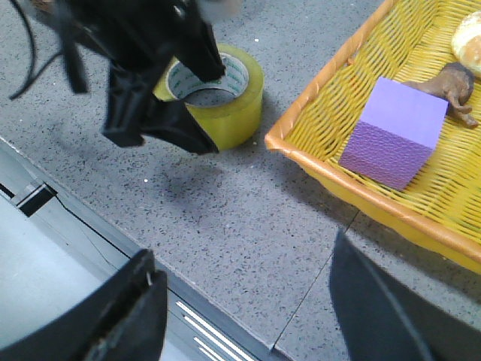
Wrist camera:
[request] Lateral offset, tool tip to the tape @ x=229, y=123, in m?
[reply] From here, 0.013 m left.
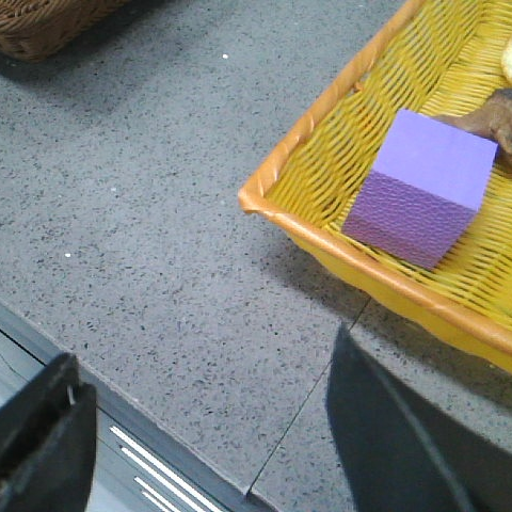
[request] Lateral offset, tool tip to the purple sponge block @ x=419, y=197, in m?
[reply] From here, 0.117 m right.
